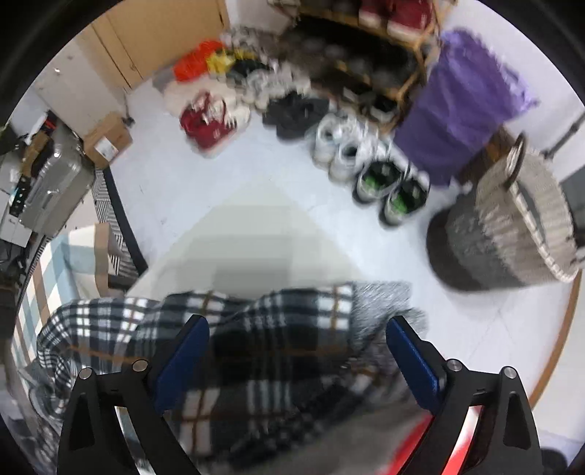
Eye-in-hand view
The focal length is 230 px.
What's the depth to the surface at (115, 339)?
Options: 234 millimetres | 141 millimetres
141 millimetres

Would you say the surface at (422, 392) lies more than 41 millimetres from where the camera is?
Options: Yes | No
Yes

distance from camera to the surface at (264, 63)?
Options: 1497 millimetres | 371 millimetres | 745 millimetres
745 millimetres

